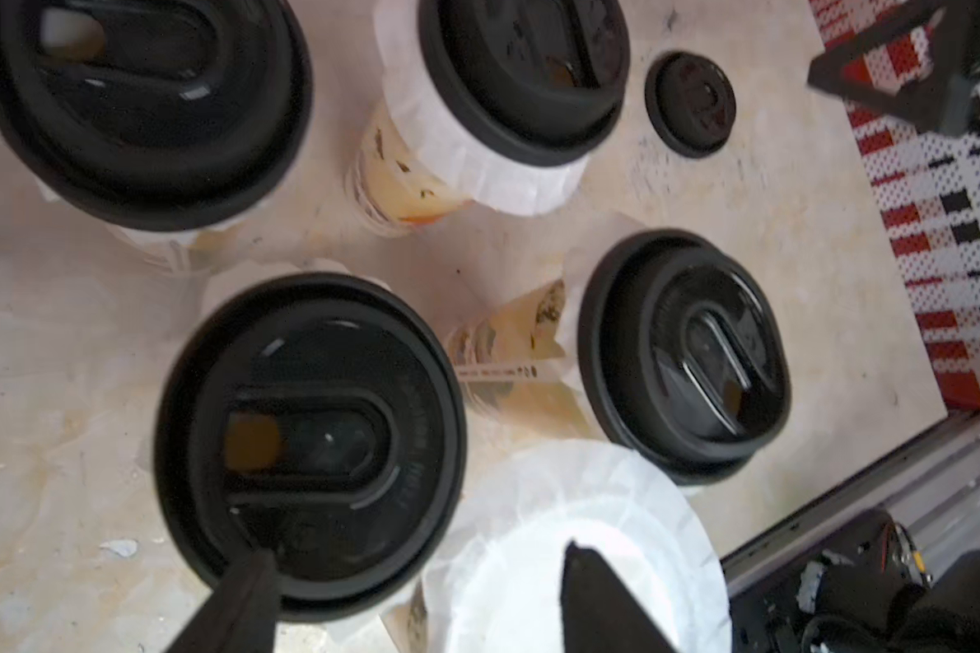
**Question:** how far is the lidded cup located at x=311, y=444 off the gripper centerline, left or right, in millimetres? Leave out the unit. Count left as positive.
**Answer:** +28

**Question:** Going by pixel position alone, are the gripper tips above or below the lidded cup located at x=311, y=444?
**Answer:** below

